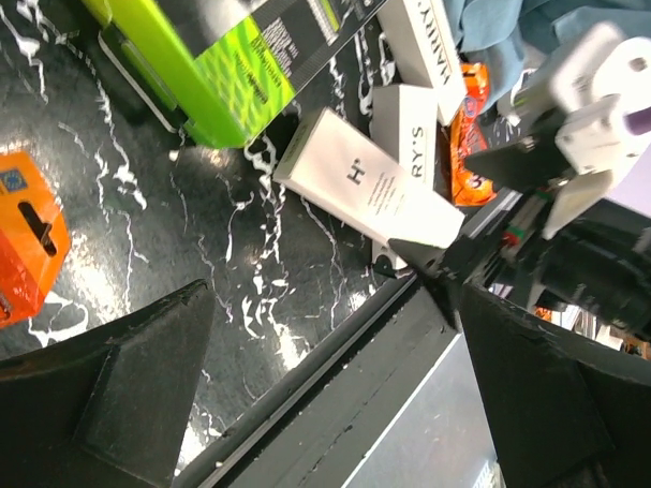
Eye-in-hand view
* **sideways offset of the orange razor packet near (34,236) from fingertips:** 5 in left
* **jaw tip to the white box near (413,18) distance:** 12 in
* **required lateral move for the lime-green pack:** left
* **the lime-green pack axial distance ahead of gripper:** 5 in
